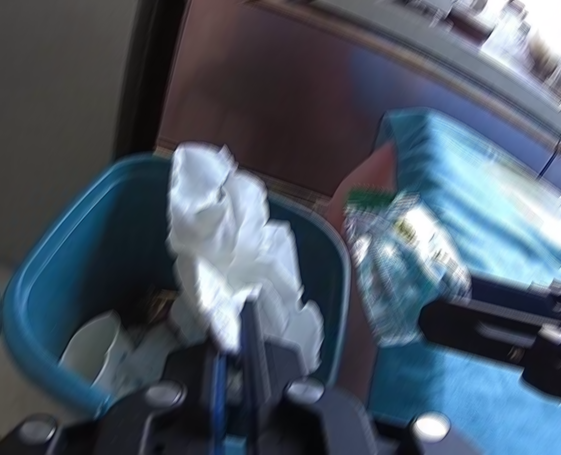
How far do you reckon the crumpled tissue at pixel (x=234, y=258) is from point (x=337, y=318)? 14.6 cm
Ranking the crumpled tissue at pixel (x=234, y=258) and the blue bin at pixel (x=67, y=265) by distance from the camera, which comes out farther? The blue bin
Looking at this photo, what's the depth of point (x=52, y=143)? 59.6 cm
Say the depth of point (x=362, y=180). 51.5 cm
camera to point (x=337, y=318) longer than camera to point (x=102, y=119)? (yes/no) No
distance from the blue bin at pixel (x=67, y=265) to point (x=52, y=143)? 45.8 cm
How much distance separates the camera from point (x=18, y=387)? 68.0 cm
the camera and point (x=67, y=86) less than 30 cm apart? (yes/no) No
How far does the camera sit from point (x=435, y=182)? 32.5 cm
